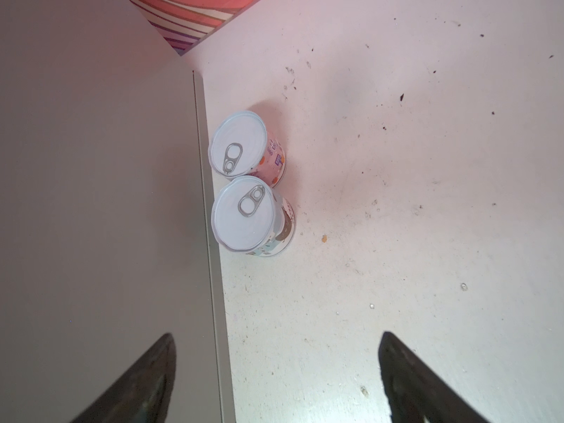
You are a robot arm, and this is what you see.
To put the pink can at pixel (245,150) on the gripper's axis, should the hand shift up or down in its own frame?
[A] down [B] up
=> [B]
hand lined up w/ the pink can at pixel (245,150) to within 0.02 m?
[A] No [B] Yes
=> [A]
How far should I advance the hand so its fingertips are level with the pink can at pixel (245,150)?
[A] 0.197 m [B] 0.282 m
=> [A]
